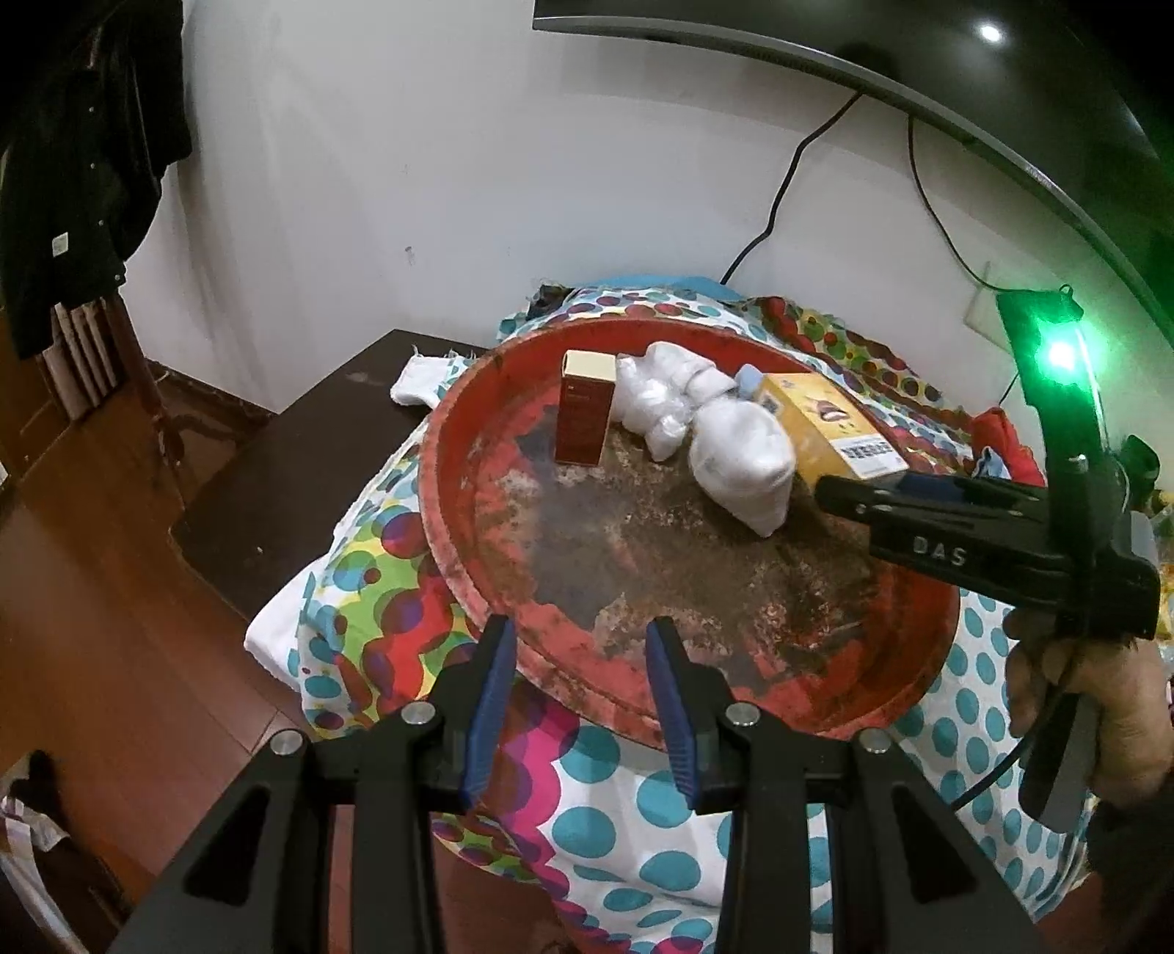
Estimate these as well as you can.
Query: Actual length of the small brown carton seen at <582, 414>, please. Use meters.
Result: 0.067
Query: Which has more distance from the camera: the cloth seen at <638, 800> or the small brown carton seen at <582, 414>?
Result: small brown carton
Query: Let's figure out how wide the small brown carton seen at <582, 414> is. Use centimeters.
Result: 2.7
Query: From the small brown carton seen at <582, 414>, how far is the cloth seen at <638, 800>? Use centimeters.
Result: 19.0
